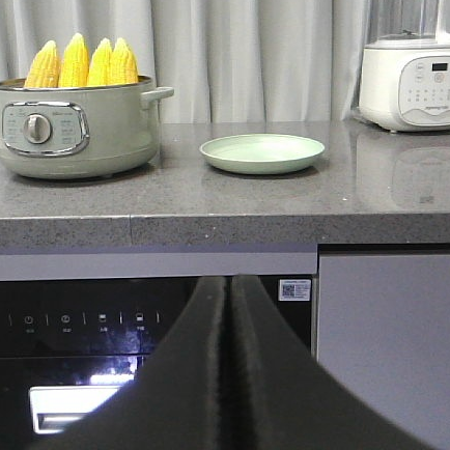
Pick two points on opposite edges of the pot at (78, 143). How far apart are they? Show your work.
Real size ≈ 12.5 cm
Edges: (77, 88), (79, 178)
Apparent size = √((79 − 77)² + (178 − 88)²) = 90 px
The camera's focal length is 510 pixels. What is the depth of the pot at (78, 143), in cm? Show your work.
Distance = focal length × real size / apparent size = 510 × 12.5 / 90 = 70.8 cm
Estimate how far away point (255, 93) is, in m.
1.19
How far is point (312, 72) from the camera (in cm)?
117.5
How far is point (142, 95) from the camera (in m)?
0.75
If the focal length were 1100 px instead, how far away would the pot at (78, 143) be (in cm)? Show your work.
Distance = focal length × real size / apparent size = 1100 × 12.5 / 90 = 152.8 cm
